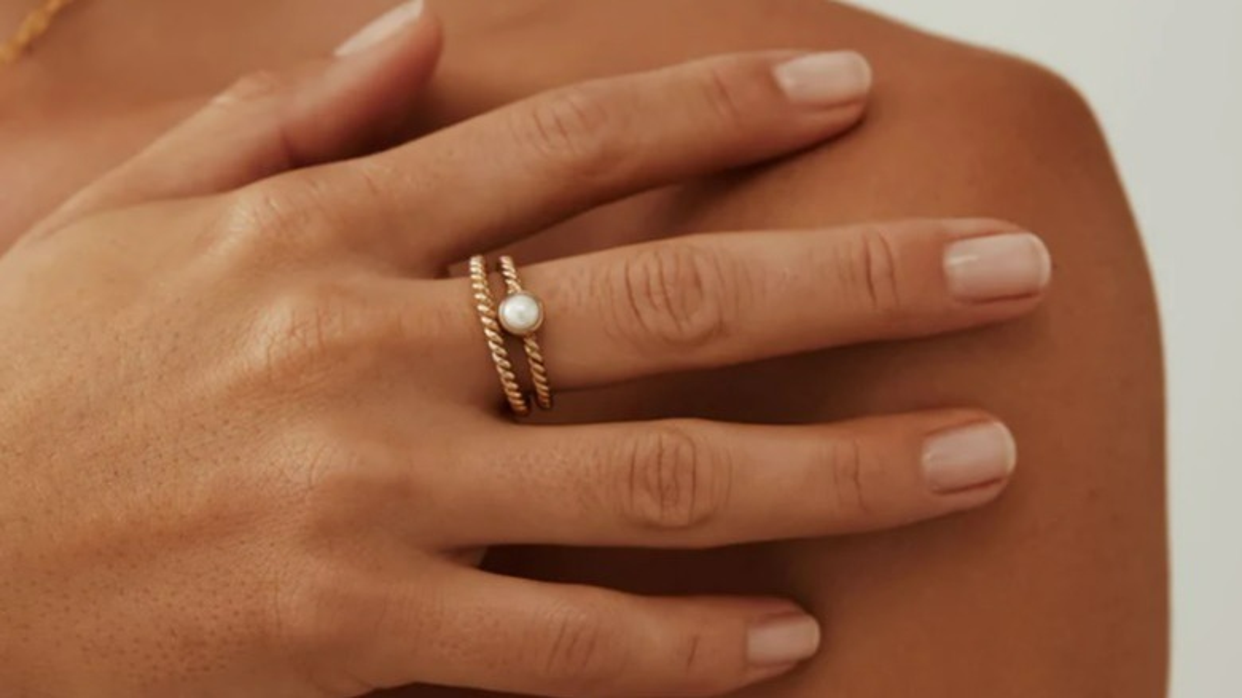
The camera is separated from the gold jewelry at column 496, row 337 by 12.1 inches.
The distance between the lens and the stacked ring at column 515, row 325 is 12.0 inches.
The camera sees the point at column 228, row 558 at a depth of 12.1 inches.
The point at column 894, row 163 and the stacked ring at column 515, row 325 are 2.2 inches apart.
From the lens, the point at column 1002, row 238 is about 11.9 inches away.
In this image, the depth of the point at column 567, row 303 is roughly 12.1 inches.
